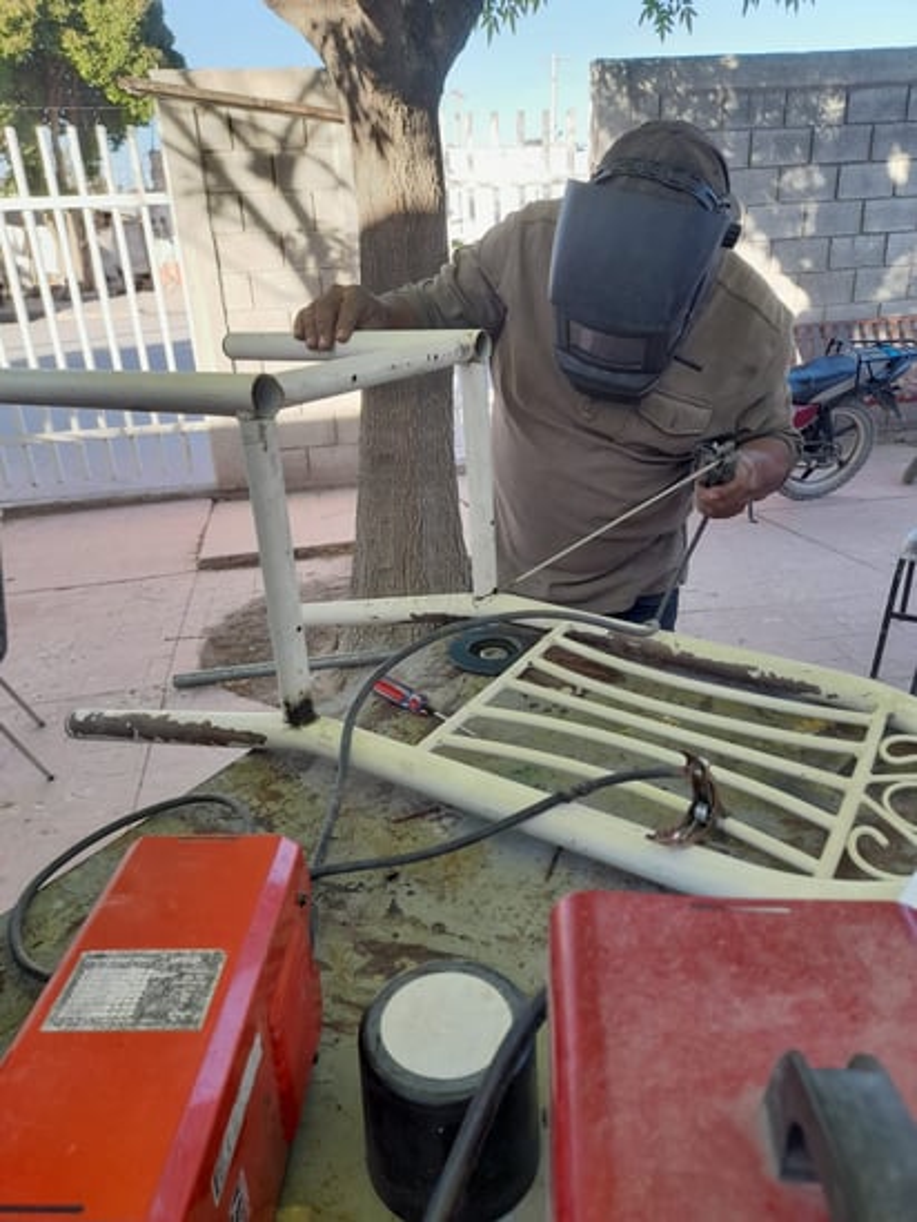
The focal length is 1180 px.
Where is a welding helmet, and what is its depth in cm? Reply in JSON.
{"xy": [637, 257], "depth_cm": 145.3}
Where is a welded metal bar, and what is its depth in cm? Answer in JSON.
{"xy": [481, 802], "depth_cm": 119.1}
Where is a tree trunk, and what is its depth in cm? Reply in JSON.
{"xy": [421, 403], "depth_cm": 288.2}
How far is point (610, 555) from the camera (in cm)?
198.9
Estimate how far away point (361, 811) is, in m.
1.237
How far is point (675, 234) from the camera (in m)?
1.444
